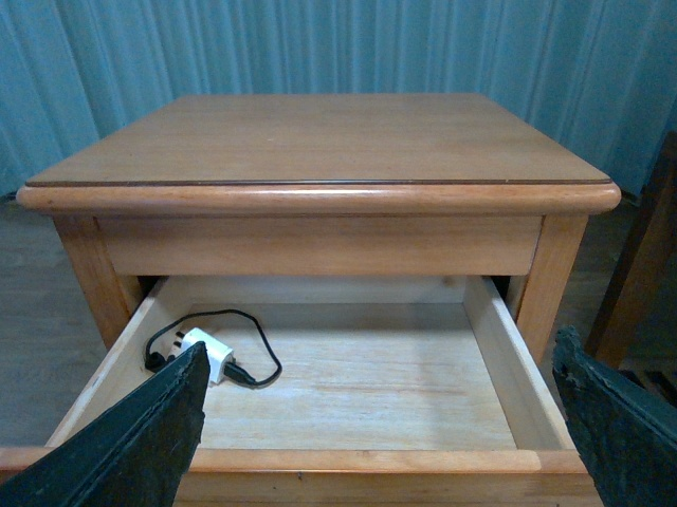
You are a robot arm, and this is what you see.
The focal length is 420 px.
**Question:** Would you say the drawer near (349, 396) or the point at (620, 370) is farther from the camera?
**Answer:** the point at (620, 370)

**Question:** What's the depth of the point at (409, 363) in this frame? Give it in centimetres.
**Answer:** about 42.0 centimetres

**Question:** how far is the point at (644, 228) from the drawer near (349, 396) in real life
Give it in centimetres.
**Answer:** about 50.3 centimetres

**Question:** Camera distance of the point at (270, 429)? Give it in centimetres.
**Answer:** about 36.2 centimetres

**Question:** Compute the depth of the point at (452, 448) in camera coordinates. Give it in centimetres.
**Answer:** about 34.1 centimetres

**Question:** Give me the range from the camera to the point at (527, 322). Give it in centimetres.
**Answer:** about 41.5 centimetres

